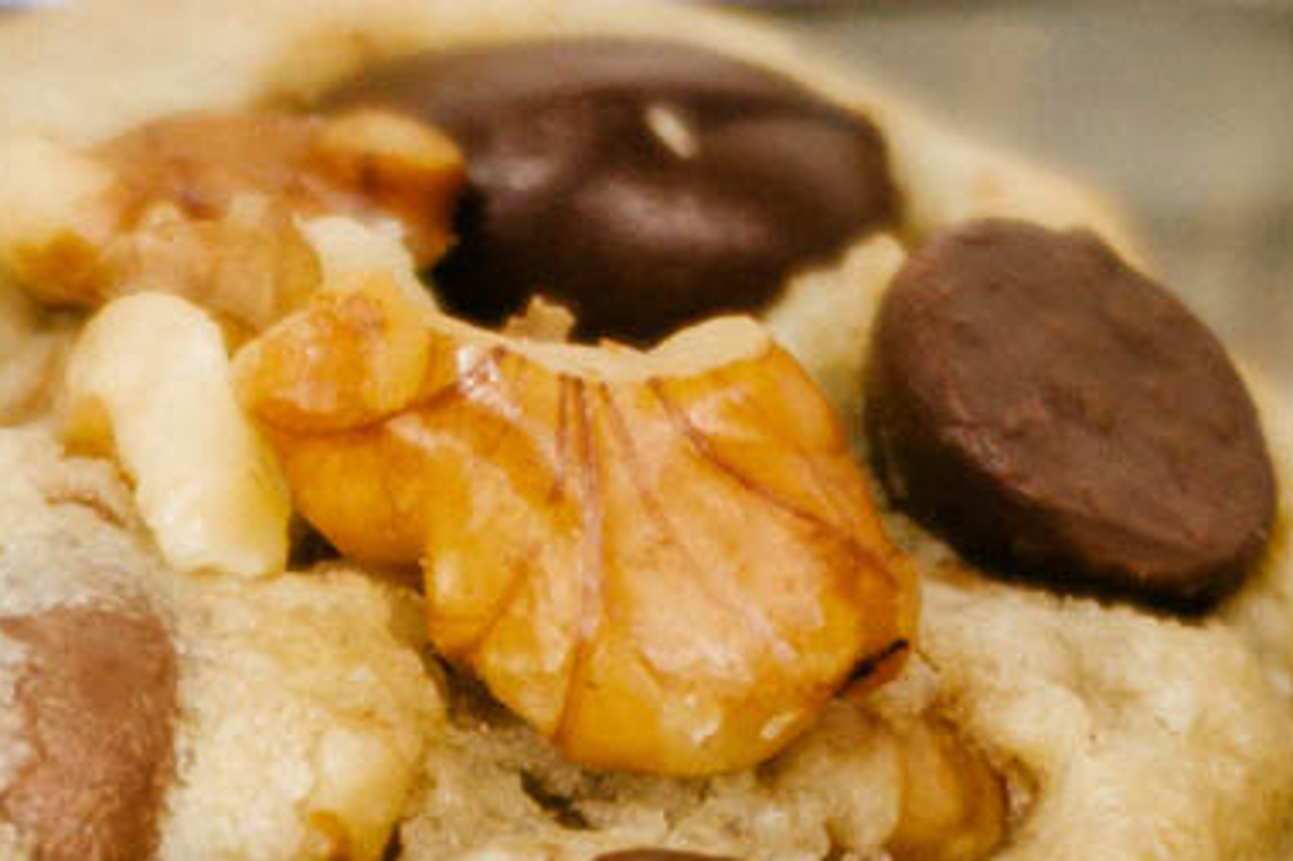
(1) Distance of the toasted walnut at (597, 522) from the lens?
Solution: Roughly 19.7 cm
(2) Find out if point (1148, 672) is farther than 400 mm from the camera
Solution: Nope
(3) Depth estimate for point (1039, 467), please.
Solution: Roughly 20.5 cm
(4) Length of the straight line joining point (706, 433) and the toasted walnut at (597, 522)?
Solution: Roughly 0.4 cm
